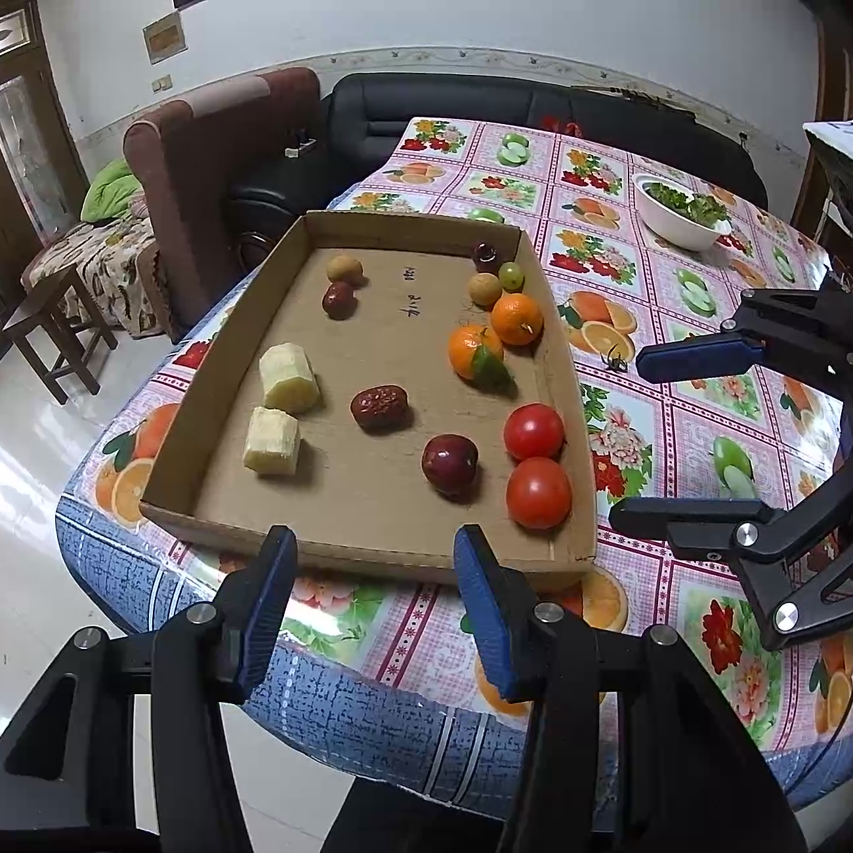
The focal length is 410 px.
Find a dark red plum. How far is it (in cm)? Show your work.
Location: (449, 462)
Edge pixels: (442, 495), (457, 435)
Span in the image = √((457 − 442)² + (495 − 435)²) = 62 px
Physical span ≈ 3.0 cm
Depth = focal length × physical span / span in the image = 410 × 3.0 / 62 = 19.8 cm
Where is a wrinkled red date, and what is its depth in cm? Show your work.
Location: (380, 407)
Edge pixels: (353, 418), (408, 402)
Span in the image = √((408 − 353)² + (418 − 402)²) = 57 px
Physical span ≈ 3.1 cm
Depth = focal length × physical span / span in the image = 410 × 3.1 / 57 = 22.3 cm
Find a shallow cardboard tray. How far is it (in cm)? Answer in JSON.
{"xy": [564, 393], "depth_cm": 20.9}
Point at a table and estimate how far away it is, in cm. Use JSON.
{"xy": [684, 420], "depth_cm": 22.3}
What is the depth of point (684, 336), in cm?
27.4
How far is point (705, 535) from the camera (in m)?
0.086
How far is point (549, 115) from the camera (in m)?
1.022
